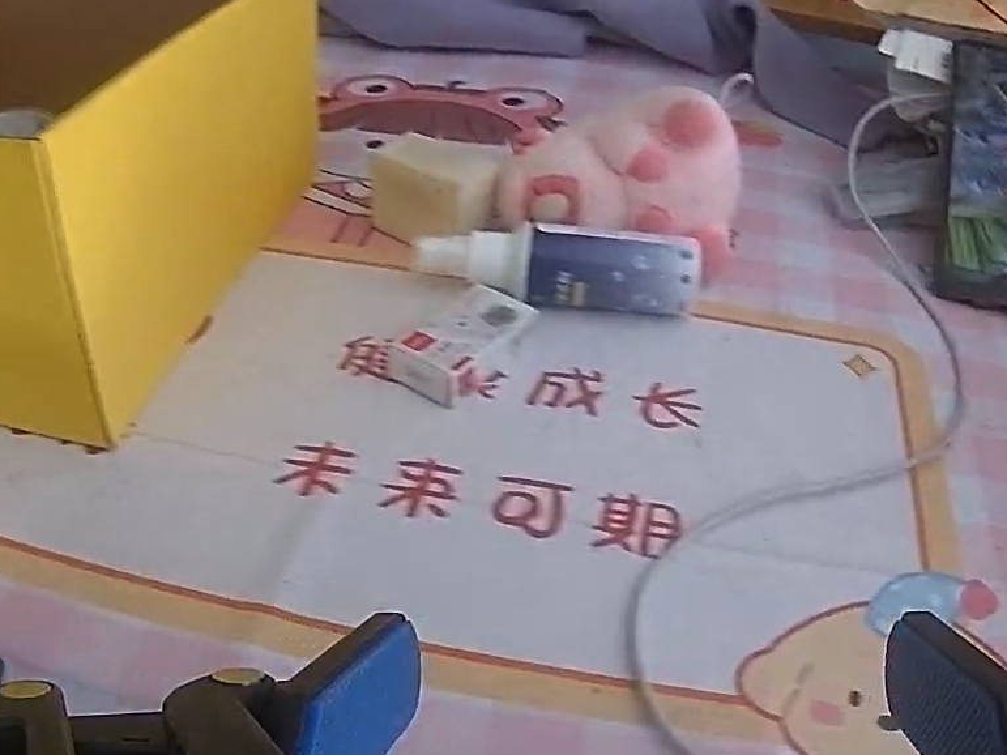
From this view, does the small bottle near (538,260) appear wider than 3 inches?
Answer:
No
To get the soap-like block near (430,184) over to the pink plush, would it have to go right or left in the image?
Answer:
Right
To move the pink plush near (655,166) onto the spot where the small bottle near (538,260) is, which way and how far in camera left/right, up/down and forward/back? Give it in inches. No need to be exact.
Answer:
Left 2 inches, down 2 inches, back 1 inch
